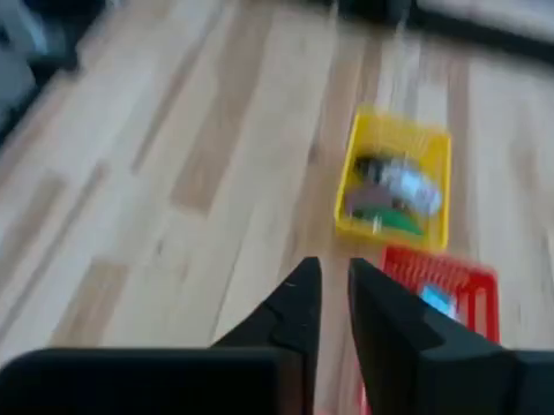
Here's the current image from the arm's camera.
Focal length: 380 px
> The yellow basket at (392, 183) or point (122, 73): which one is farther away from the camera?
Point (122, 73) is farther.
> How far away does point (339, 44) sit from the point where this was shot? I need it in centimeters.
It's about 56.1 cm away.
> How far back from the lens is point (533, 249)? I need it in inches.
The depth is 16.7 in.
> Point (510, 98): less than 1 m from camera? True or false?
true
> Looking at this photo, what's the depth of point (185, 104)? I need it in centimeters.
It's about 47.2 cm away.
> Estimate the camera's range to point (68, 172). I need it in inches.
Maybe 16.2 in.
